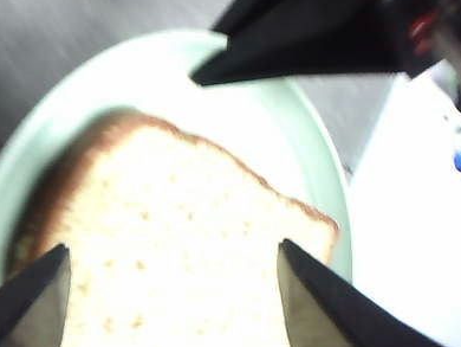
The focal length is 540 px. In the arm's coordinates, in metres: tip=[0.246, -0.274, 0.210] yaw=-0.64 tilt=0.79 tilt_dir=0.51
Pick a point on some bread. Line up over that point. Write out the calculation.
Bread: pixel (177, 280)
Going straight down, the gripper lands at: (113, 276)
Error right in the image ~ 0.024 m
Error up in the image ~ 0.000 m
Image right, in the arm's axes = (cos(yaw), sin(yaw)) = (cos(-0.64), sin(-0.64)) = (0.802, -0.597)
Image up, in the arm's axes = (-sin(yaw), cos(yaw)) = (0.597, 0.802)
Move = error right * image right + error up * image up = 0.024 * (0.802, -0.597) + 0.000 * (0.597, 0.802) = (0.019, -0.014) m
Goal = tip + move = (0.246, -0.274) + (0.019, -0.014) = (0.265, -0.288) m
Distance to move = sqrt(0.019**2 + (-0.014)**2) = 0.024 m
Lined up to begin with (within 0.02 m)? 0.024 >= 0.02, so no
